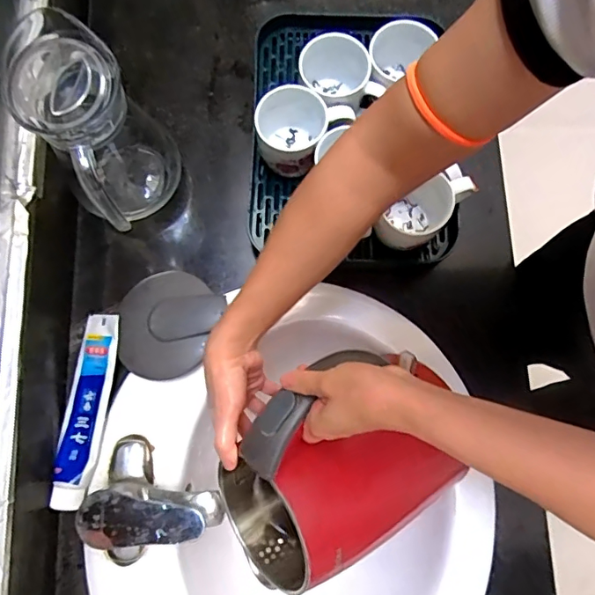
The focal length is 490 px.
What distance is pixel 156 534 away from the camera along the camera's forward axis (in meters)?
0.429

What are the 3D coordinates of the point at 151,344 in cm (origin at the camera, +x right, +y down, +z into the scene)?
(-16.3, 5.3, 54.5)

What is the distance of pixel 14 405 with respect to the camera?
1.523 feet

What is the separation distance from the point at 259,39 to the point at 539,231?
1.415 ft

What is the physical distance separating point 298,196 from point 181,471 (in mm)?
340

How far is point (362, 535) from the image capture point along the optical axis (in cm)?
42.5

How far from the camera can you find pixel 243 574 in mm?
594

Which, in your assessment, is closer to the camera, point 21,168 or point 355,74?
point 21,168

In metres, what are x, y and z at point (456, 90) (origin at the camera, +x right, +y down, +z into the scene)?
(0.098, -0.127, 0.300)

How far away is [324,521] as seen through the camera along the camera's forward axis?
40.2 centimetres

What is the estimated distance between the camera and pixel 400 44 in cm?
58.6

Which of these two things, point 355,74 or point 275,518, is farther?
point 355,74

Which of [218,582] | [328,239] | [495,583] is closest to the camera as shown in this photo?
[328,239]

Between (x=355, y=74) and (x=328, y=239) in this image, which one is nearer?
(x=328, y=239)

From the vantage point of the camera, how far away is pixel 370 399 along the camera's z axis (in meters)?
0.333

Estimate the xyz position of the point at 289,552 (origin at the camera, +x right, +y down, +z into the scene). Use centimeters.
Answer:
(-0.8, 24.8, 47.6)

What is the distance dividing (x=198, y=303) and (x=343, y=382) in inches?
10.29

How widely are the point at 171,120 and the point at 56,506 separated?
0.476 meters

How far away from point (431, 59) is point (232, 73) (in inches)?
16.10

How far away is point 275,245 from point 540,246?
409 mm

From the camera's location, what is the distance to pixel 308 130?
1.960 feet

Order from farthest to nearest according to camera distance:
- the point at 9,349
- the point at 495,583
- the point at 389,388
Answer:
the point at 495,583
the point at 9,349
the point at 389,388

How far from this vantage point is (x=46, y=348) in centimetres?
53.5
